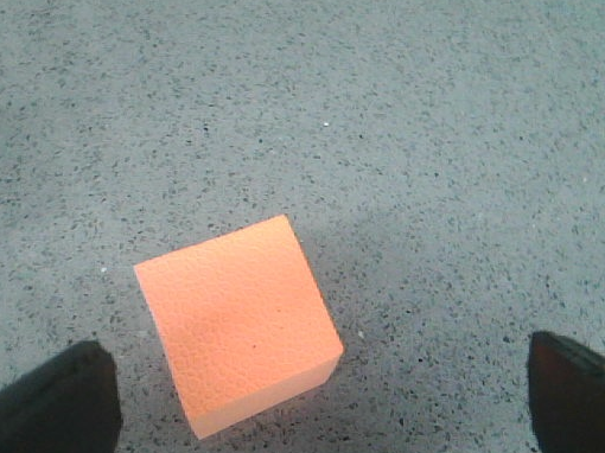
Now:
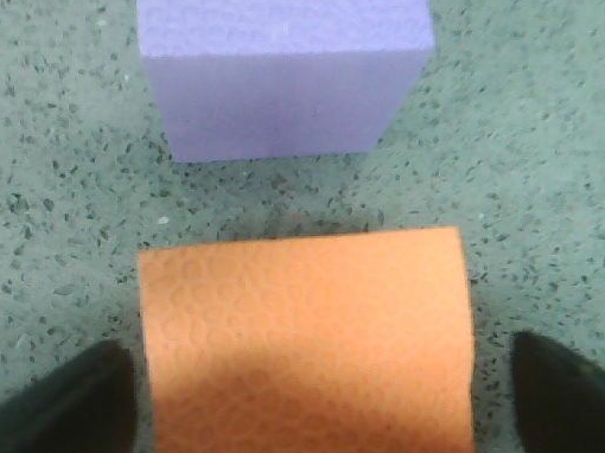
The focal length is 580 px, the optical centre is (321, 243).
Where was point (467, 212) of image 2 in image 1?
[8, 302]
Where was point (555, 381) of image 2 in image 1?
on the gripper
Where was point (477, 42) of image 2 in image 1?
[25, 185]
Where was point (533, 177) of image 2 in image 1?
[61, 270]
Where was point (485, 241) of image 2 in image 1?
[20, 320]
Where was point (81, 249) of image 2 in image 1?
out of view
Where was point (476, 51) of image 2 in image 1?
[23, 191]
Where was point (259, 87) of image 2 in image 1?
out of view
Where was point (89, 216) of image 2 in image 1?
out of view
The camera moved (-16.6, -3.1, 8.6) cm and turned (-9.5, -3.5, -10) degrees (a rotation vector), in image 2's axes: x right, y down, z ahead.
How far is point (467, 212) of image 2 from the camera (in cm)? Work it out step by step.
In image 1: (8, 302)
Lens distortion: small
Without the rotation = (8, 302) rotated by (9.5, 3.5, 10) degrees = (54, 155)
Shift in x = 54 - 467 = -413 px
Pixels from centre = 54 - 321 = -267 px
Depth = (focal length × move right - pixels from centre × move ahead) / shift = (580 × (-16.6) - (-267) × 8.6) / (-413) = (-9628 - (-2296.2)) / (-413) = -7331.8 / (-413) = 17.8 cm
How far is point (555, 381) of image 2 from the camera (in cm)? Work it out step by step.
In image 1: it moves with the camera, so can't triangulate
Depth by eye ≈ 9.3 cm
